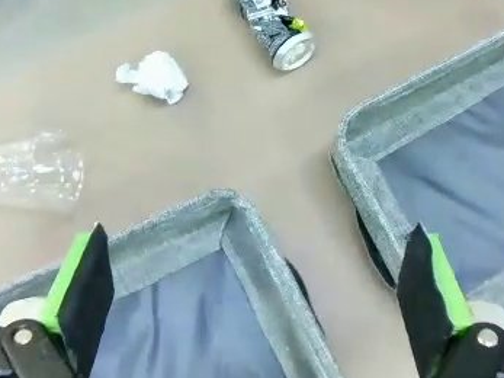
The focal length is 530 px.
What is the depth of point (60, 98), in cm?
56.5
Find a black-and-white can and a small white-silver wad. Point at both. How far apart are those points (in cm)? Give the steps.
Black-and-white can: pixel (270, 21), depth ≈ 53.3 cm
Small white-silver wad: pixel (154, 76), depth ≈ 51.9 cm
Difference in the image plane ≈ 13.0 cm
Depth difference = 53.3 − 51.9 = 1.4 cm
Straight-line distance = √(difference in the image plane² + depth difference²) = √(13.0² + 1.4²) = 13.1 cm
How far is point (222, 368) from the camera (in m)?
0.432
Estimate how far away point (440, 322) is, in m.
0.103
